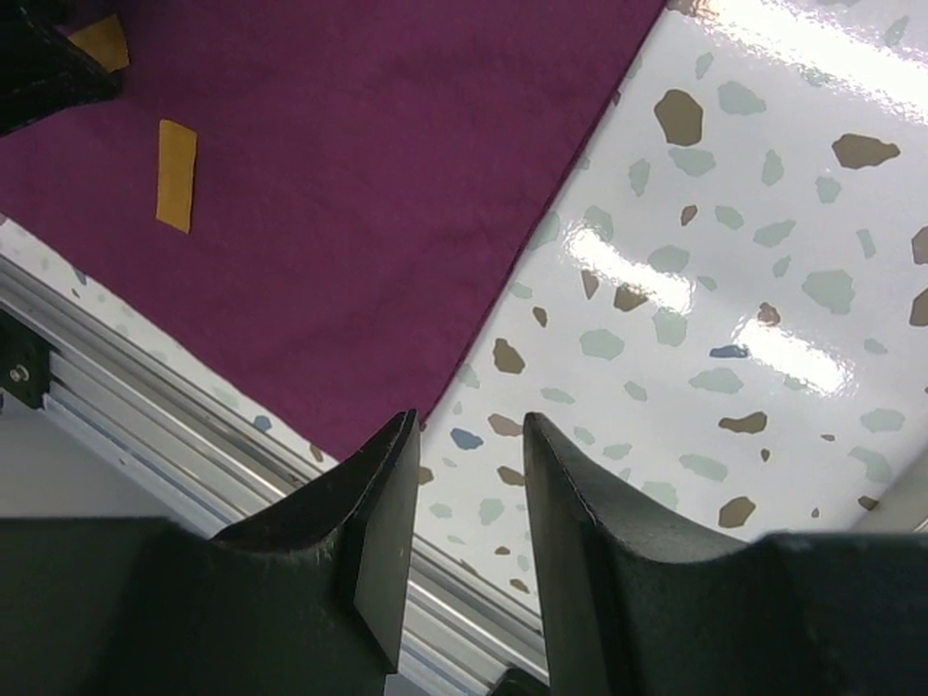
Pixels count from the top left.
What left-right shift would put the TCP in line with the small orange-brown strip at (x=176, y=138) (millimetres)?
My estimate is 159 millimetres to the left.

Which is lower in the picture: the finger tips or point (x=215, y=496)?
Point (x=215, y=496) is lower in the picture.

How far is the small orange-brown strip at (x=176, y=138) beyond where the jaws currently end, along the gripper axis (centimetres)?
Roughly 20.2 centimetres ahead of the tips.

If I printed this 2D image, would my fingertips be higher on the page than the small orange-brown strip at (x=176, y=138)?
No.

